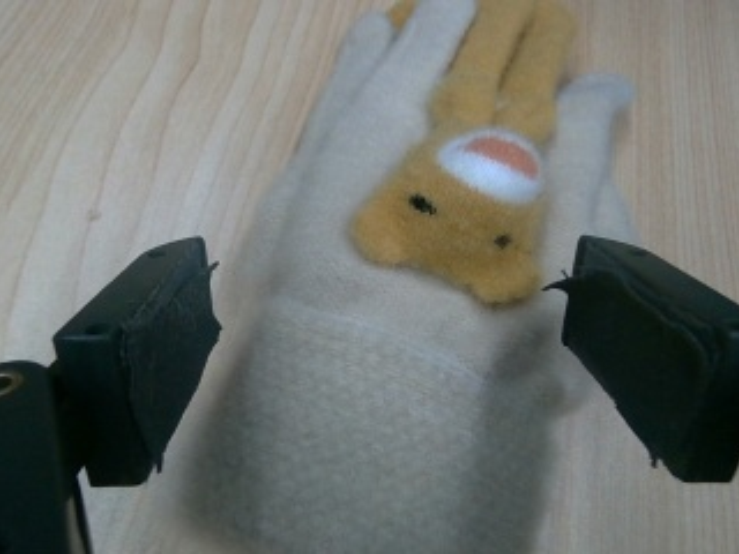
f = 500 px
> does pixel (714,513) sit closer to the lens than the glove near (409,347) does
No.
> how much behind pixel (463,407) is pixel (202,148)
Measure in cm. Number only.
6.7
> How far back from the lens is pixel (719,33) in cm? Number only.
21.5
